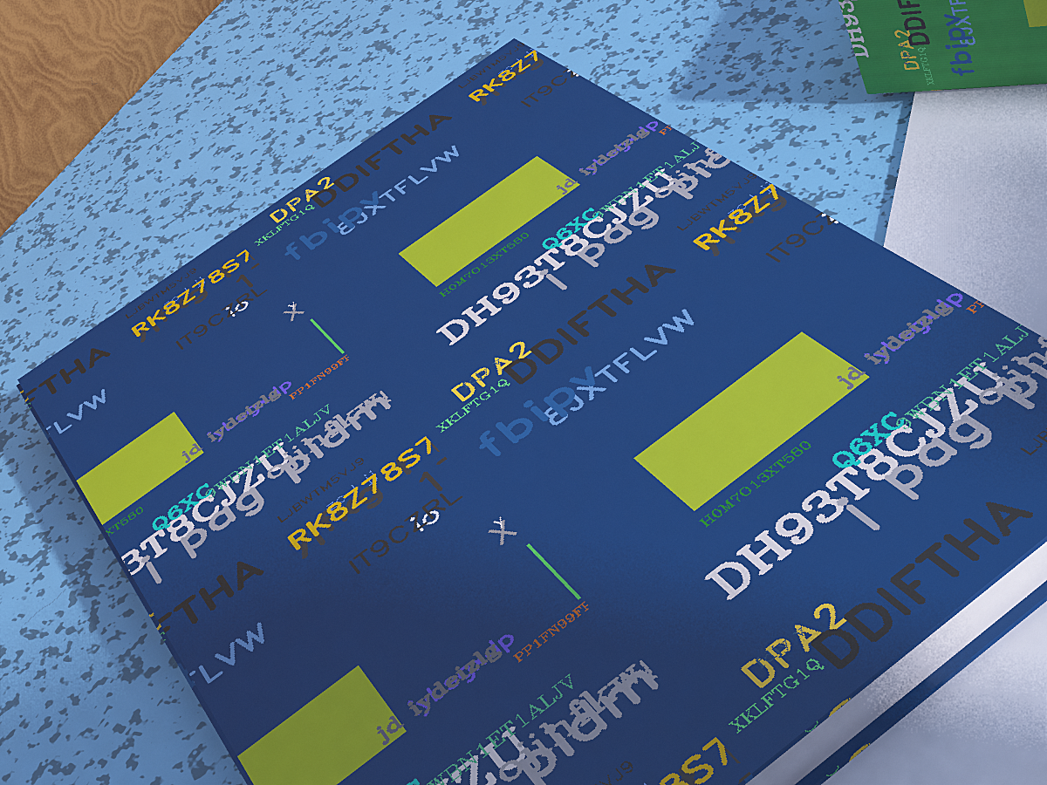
So how far away from us is the surface at (x=43, y=771) in this picture? No need to be exact.
Answer:
296 mm
In this picture, how far from the camera is the surface at (x=687, y=624)? No need to be exact.
Answer:
245 mm
Range to the surface at (x=636, y=270)? No need to be exact.
Answer:
310 mm
What's the extra depth of the surface at (x=233, y=276) beyond the surface at (x=532, y=433)? No need to be exact.
Answer:
75 mm
Of the surface at (x=495, y=634) and the surface at (x=17, y=187), is the latter farther from the camera?
Answer:
yes
